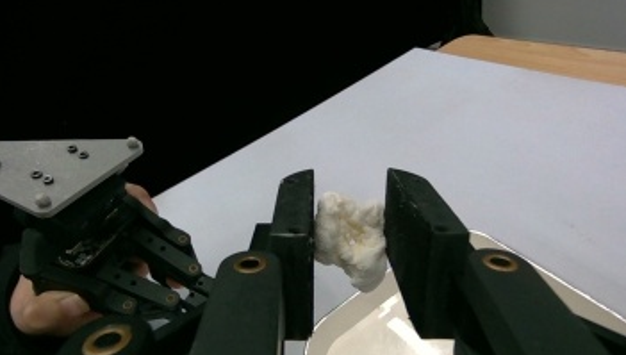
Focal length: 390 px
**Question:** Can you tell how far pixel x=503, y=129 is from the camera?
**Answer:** 37.1cm

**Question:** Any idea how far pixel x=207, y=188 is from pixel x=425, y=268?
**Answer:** 44.4cm

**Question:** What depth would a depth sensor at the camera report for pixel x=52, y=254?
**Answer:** 19.3cm

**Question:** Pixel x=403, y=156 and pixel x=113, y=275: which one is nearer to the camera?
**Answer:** Pixel x=113, y=275

